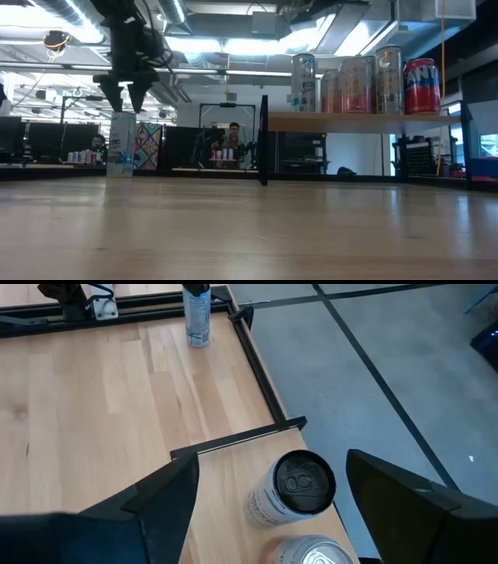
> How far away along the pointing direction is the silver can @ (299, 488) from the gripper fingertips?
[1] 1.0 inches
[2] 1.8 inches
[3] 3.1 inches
[3]
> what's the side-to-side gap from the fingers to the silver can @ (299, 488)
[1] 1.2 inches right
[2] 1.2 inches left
[1]
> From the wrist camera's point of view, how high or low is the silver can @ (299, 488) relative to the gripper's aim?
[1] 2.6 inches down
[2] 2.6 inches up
[1]
